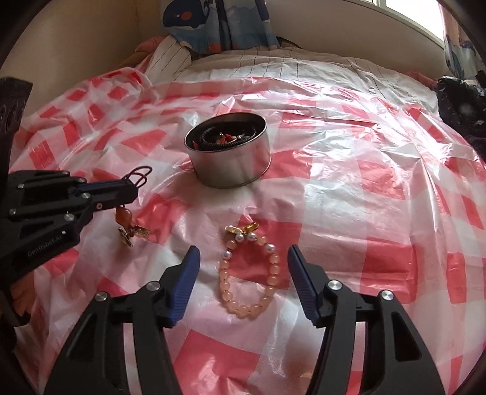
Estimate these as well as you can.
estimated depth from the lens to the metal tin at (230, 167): 19 cm.
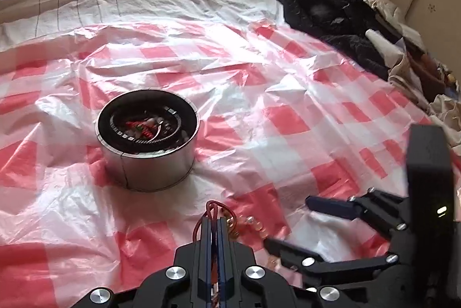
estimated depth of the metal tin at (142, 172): 21 cm.
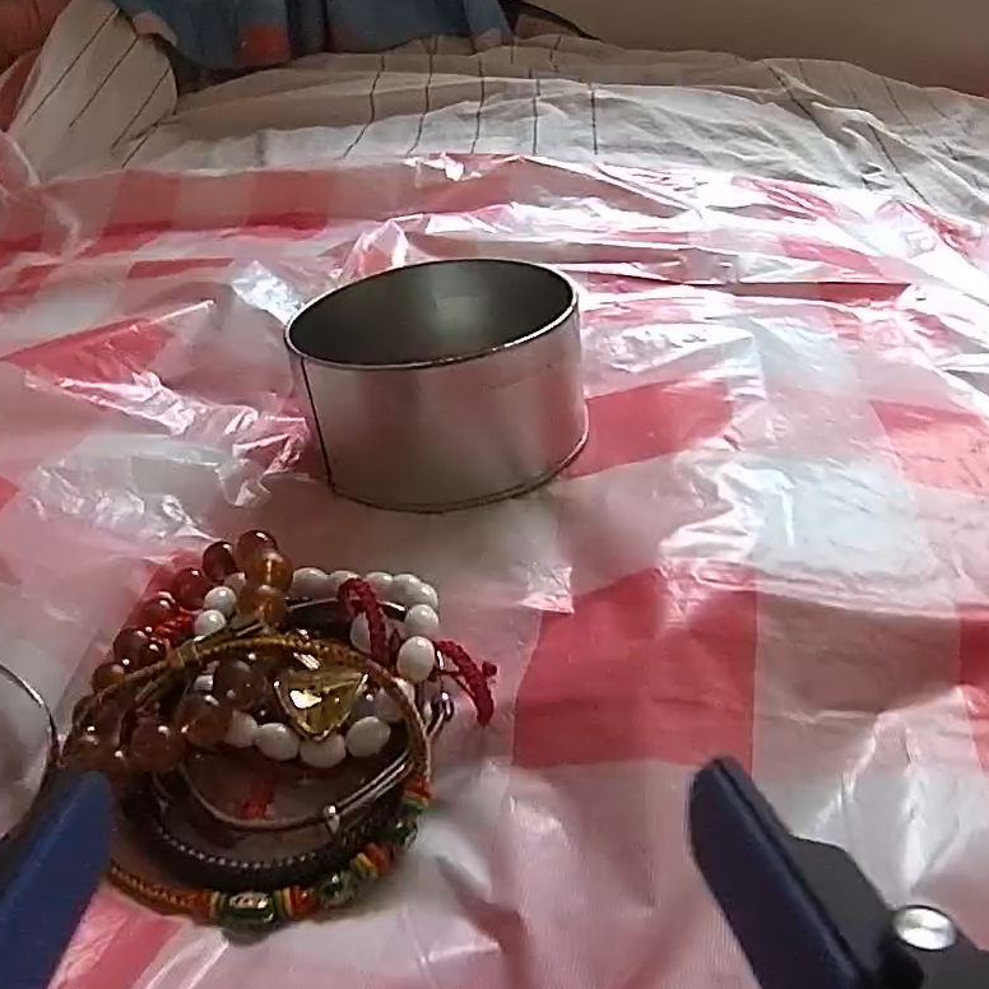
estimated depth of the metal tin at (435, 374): 22 cm.
